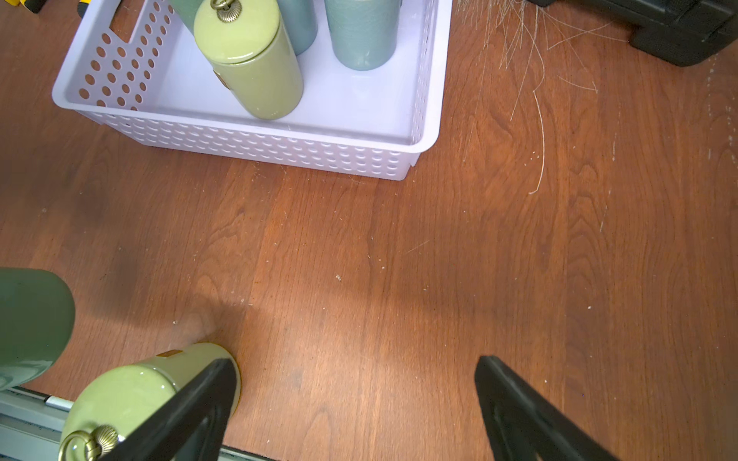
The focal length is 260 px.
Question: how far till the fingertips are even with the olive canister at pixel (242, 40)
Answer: The olive canister at pixel (242, 40) lies ahead of the gripper tips, along the gripper axis, by 195 mm.

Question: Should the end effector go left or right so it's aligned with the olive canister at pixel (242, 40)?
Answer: For alignment with the olive canister at pixel (242, 40), the direction of travel is left.

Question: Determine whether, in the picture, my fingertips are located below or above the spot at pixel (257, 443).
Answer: The fingertips appear above the spot at pixel (257, 443) in the picture.

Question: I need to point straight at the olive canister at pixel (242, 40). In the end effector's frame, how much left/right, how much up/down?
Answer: Aligning the claw with the olive canister at pixel (242, 40) in the gripper frame takes 99 mm to the left and 122 mm up.

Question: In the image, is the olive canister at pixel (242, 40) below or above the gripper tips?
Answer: The olive canister at pixel (242, 40) appears above the gripper tips in the image.

